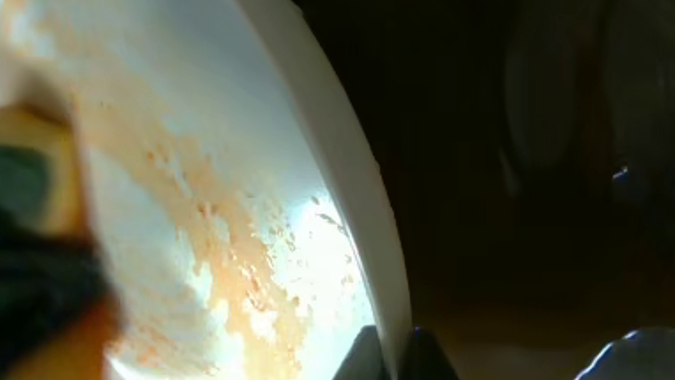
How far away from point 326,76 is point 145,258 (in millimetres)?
89

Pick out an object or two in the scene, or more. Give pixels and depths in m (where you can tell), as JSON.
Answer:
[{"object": "plate", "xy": [189, 184]}, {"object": "sponge", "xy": [22, 184], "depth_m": 0.157}, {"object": "tray floor", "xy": [633, 184], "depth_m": 0.075}]

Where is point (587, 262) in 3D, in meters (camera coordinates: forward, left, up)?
(0.084, -0.038, -0.011)

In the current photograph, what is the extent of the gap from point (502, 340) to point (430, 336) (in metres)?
0.020

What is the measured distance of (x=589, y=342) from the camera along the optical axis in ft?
0.296

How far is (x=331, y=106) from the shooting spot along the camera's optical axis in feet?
0.319

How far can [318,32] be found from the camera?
0.327ft

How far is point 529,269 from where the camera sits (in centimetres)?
9.2

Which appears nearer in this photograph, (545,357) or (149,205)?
(545,357)

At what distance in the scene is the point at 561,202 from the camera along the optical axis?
0.273 feet

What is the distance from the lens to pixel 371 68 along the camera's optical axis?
9.5 centimetres

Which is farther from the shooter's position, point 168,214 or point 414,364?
point 168,214

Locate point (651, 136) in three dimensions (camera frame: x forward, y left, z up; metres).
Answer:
(0.071, -0.041, 0.007)

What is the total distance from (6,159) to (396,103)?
111 mm

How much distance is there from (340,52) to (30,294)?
117 mm

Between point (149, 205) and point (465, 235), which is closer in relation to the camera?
point (465, 235)

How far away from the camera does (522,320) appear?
0.318 ft

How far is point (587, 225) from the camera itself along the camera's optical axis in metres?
0.082
